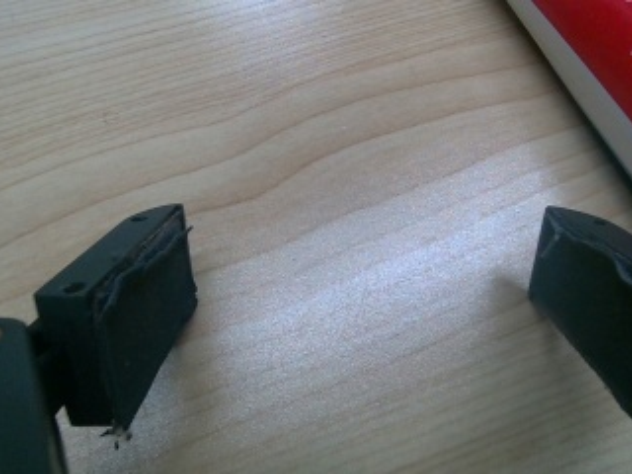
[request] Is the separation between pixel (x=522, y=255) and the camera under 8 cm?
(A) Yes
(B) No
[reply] (B) No
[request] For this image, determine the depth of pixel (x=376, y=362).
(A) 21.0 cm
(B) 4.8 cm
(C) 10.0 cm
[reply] (C) 10.0 cm
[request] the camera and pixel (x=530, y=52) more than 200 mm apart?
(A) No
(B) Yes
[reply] (A) No
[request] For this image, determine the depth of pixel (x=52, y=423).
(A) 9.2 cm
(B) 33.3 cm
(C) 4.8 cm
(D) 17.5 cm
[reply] (C) 4.8 cm
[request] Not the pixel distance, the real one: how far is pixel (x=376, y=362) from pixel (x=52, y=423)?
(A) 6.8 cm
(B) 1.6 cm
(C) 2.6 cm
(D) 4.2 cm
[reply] (A) 6.8 cm
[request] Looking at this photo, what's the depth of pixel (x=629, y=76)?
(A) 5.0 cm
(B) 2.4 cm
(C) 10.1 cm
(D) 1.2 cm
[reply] (C) 10.1 cm
